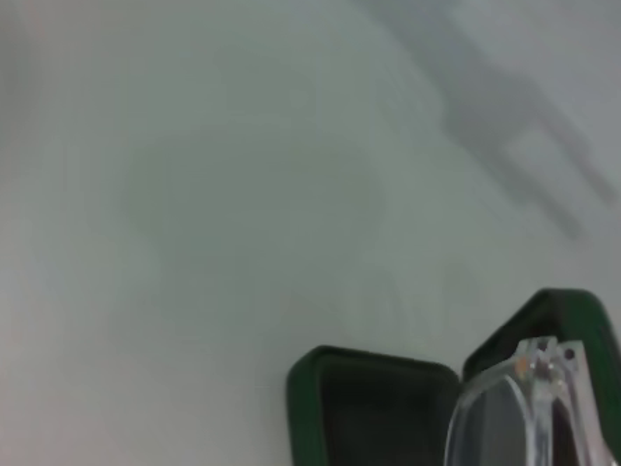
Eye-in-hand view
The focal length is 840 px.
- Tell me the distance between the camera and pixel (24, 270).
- about 240mm
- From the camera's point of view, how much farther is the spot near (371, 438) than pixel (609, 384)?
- about 36mm
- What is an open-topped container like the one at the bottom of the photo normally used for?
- Holding or storing things
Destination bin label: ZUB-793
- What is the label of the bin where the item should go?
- ZUB-793
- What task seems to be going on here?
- Possibly reaching into or placing something in a container
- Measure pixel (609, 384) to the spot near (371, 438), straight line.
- about 76mm
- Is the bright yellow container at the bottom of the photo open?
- The container at the bottom is open, but it is dark green, not bright yellow.
